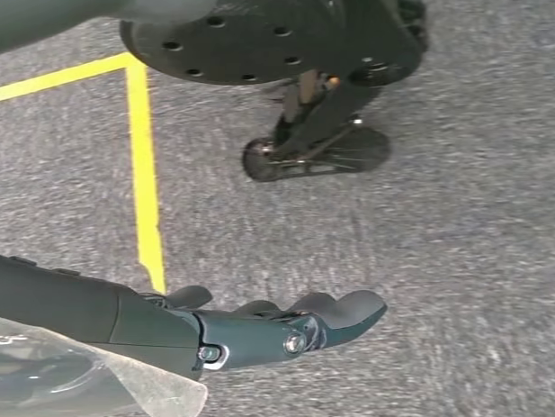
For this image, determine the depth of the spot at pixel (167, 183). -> 44.0 cm.
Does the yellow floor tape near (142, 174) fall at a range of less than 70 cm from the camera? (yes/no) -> Yes.
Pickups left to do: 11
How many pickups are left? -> There are 11 pickups left.
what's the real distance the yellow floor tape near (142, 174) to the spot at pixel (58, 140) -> 13.5 cm.
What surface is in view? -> Grey carpeted floor
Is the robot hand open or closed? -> Open, fingers extended
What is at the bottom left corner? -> It is a piece of clear, see-through plastic.
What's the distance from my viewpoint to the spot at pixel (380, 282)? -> 37.8 cm.
